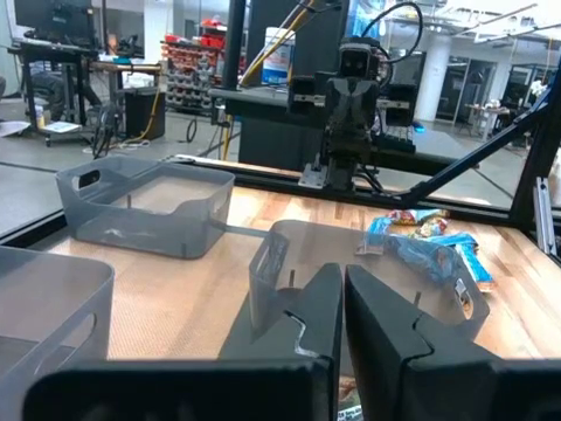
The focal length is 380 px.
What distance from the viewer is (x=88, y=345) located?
10.74 inches

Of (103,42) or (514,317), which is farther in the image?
(103,42)

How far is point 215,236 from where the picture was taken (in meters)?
0.554

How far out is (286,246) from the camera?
1.360 feet

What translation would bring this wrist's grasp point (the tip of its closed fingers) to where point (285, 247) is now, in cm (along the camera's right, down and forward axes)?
(-1.2, 2.0, 30.5)

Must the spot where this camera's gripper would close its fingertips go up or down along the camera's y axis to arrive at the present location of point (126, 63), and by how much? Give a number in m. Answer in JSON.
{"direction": "up", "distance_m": 1.349}

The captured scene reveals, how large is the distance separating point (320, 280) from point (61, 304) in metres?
0.295

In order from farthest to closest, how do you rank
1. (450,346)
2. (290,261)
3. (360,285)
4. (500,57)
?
(500,57), (290,261), (360,285), (450,346)

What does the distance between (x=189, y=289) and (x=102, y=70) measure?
144.40 inches

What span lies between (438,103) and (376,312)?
3713 millimetres

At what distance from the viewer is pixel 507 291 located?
525 millimetres

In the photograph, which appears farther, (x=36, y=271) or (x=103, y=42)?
(x=103, y=42)

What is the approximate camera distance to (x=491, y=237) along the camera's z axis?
0.679 metres

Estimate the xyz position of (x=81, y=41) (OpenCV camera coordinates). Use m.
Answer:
(-1.831, -1.559, 3.621)

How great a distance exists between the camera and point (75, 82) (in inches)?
146.99

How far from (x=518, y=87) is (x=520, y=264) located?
3.249m

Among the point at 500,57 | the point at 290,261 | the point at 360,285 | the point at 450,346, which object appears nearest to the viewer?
the point at 450,346

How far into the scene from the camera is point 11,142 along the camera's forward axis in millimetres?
3179

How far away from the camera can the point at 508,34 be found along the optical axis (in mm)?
3033

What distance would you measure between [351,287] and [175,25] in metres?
4.394

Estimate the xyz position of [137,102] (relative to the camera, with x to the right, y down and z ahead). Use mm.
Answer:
(-1372, -1043, 3757)

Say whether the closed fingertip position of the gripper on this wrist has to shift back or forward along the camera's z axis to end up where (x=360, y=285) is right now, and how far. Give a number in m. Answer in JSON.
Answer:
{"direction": "back", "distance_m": 0.020}

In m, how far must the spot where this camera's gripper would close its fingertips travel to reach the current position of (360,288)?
0.022

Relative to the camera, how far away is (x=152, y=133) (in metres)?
3.825

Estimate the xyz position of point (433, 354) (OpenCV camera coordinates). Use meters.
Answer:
(0.024, 0.022, 0.056)

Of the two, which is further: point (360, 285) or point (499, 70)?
point (499, 70)

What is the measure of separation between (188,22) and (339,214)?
12.576 ft
